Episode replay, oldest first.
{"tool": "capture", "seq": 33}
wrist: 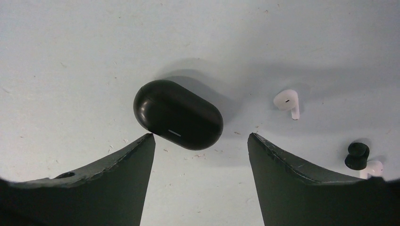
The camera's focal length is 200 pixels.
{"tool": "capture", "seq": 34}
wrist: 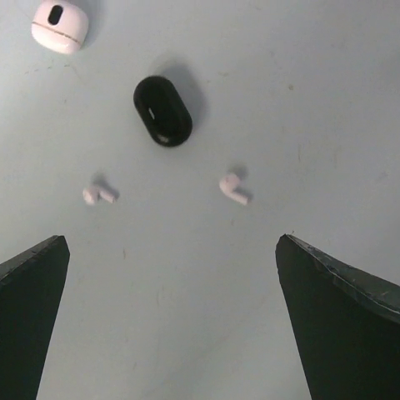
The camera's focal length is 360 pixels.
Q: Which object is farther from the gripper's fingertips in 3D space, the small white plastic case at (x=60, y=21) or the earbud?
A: small white plastic case
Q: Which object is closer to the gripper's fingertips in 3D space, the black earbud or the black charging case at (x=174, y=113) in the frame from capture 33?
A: black charging case
